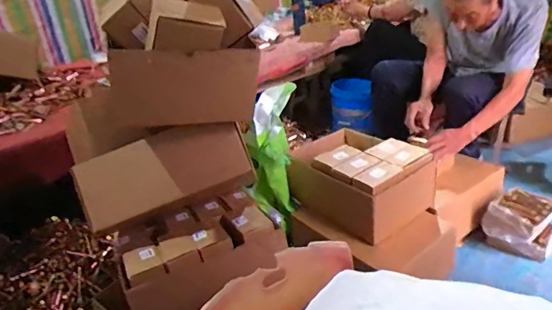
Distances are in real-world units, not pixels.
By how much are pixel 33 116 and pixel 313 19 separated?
1.298 meters

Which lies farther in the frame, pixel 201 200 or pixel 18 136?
pixel 18 136

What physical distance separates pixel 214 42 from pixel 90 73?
1141 millimetres

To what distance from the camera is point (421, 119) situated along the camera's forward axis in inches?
55.76

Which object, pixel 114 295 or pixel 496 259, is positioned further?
pixel 496 259

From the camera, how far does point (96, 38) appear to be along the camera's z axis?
1949mm

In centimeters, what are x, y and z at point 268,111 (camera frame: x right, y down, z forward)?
(-2.3, -12.9, 124.5)

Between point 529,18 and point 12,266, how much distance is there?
174.3 cm

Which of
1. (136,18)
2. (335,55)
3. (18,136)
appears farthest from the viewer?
(335,55)

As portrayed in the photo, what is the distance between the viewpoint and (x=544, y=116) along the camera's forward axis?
1.767 m

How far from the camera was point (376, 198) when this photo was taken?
42.48 inches

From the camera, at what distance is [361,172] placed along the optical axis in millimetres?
1126

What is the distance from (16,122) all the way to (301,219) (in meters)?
0.989

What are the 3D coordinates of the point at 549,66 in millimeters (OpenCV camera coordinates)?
(1408, -453, 2188)

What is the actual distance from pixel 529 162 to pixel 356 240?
3.028 feet

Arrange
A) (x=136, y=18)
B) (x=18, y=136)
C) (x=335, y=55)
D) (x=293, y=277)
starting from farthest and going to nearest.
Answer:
(x=335, y=55) > (x=18, y=136) > (x=136, y=18) > (x=293, y=277)

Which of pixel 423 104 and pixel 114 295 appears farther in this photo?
pixel 423 104

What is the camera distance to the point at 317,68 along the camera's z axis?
2.048 metres

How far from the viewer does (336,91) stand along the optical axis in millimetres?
1964

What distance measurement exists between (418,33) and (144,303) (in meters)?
1.571

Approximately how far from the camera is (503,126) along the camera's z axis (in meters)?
1.644

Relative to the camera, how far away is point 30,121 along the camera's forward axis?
143.1 cm

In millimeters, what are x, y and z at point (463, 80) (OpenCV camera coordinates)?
(638, -254, 1451)
